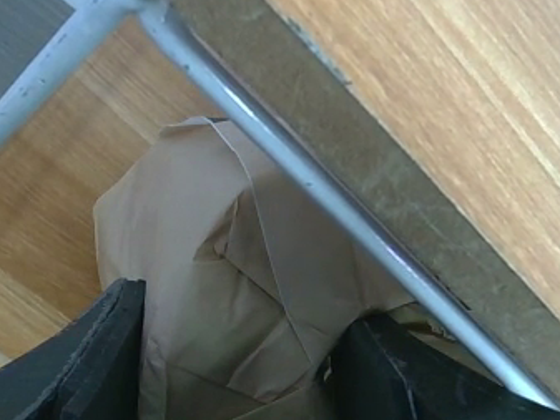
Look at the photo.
Taking the spot at (339, 37) as the reference, the spot at (92, 281) is farther away by 6.2 in.
As the crow flies, the spot at (24, 135) to the spot at (92, 281) is 2.2 in.
Measured from the camera, the farther of the spot at (477, 97) and the spot at (24, 135) is the spot at (24, 135).
From the lens, the spot at (527, 314) is about 3.1 in away.
From the viewpoint of this photo, the spot at (457, 264) is 2.9 in away.
The distance of the spot at (457, 264) from the spot at (339, 37) is about 1.2 in.
Seen from the camera, the spot at (308, 15) lies at a depth of 2.4 in.
